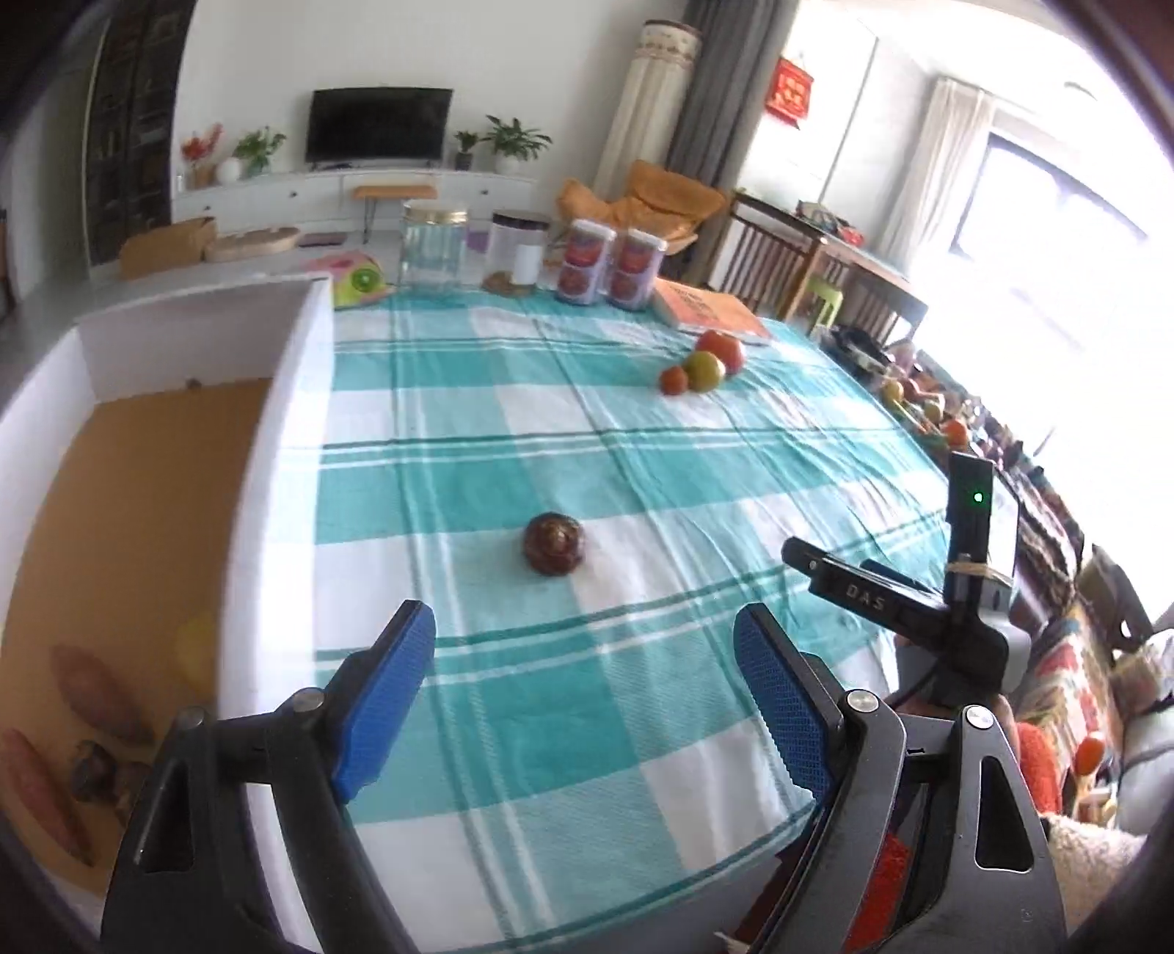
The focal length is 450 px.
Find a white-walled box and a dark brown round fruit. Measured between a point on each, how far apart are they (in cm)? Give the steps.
White-walled box: at (272, 456), depth ≈ 17.5 cm
Dark brown round fruit: at (555, 544), depth ≈ 28.4 cm
Difference in the image plane ≈ 13.6 cm
Depth difference = 28.4 - 17.5 = 10.9 cm
Straight-line distance = sqrt(difference in the image plane^2 + depth difference^2) = sqrt(13.6^2 + 10.9^2) = 17.4 cm
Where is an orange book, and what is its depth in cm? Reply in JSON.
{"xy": [709, 309], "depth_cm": 69.3}
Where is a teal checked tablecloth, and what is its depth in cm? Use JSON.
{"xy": [661, 456], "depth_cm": 41.1}
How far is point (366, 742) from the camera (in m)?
0.07
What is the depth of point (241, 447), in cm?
28.6
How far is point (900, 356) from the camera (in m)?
1.04
